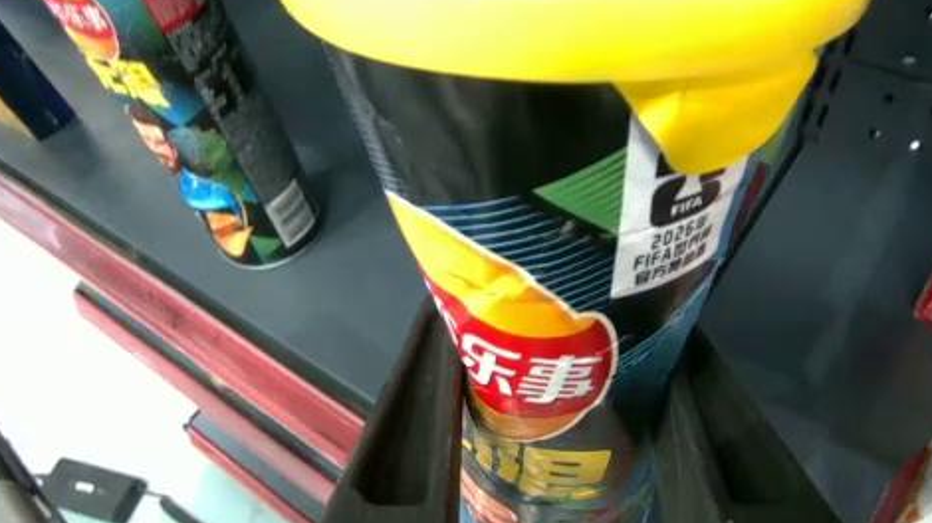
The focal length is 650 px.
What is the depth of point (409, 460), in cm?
9.0
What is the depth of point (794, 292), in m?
0.32
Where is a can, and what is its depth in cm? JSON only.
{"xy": [143, 20], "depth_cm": 24.2}
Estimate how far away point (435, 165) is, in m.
0.07
